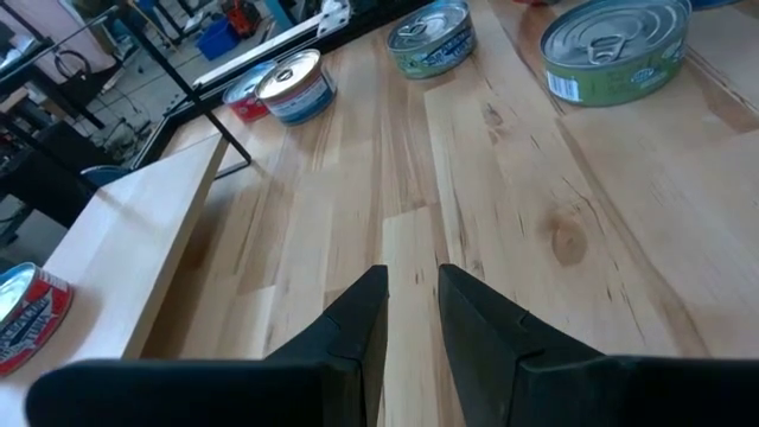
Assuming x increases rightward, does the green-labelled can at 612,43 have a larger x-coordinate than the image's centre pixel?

yes

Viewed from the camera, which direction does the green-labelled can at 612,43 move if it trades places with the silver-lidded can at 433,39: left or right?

left

